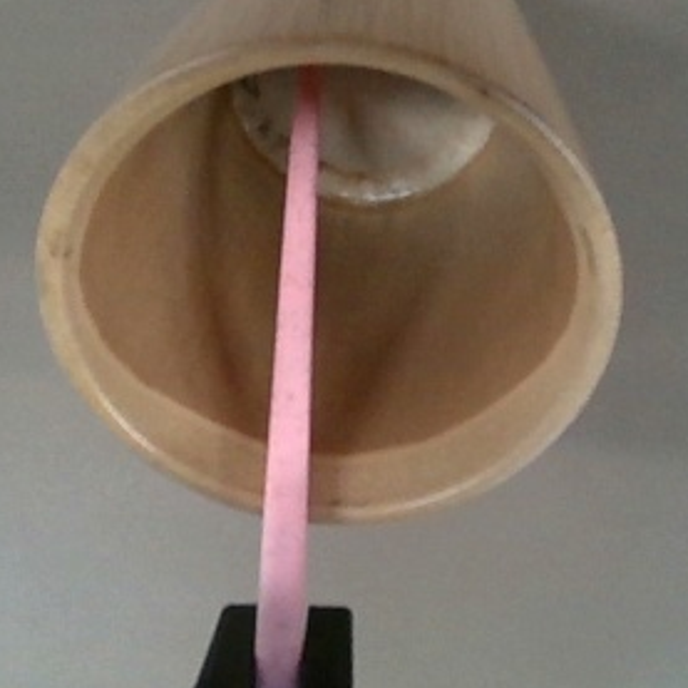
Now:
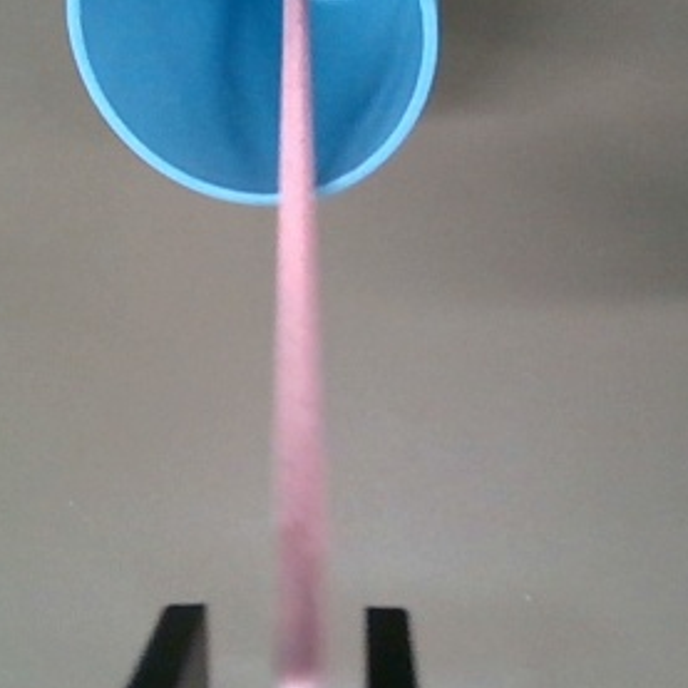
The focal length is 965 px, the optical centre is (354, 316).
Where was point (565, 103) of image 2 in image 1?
out of view
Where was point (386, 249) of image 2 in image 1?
out of view
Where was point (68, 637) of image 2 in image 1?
out of view
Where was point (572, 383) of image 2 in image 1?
out of view
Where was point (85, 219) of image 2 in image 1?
out of view
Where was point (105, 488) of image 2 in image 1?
out of view
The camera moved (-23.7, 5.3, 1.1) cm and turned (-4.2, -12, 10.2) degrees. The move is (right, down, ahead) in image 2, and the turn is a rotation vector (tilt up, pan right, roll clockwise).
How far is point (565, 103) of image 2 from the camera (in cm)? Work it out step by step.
Match in image 1: out of view, so can't triangulate
Estimated depth ≈ 30.5 cm
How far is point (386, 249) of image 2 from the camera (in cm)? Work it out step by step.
Match in image 1: out of view, so can't triangulate
Estimated depth ≈ 34.6 cm
